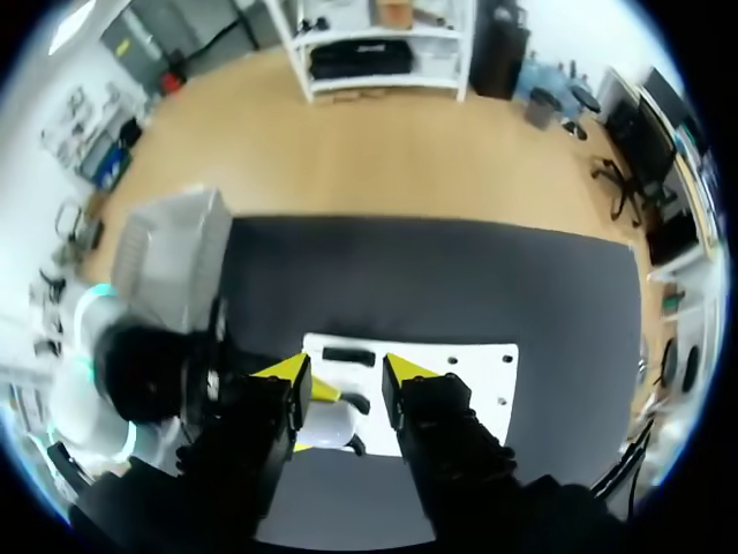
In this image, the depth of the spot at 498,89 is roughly 1.25 m.
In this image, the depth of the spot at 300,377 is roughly 0.09 m.
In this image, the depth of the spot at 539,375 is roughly 0.25 m.
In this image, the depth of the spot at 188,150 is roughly 1.74 m.
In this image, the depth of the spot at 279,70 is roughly 1.88 m.
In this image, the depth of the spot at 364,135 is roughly 1.37 m.
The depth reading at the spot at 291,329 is 0.34 m.
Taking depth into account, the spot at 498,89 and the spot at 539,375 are 2.02 m apart.
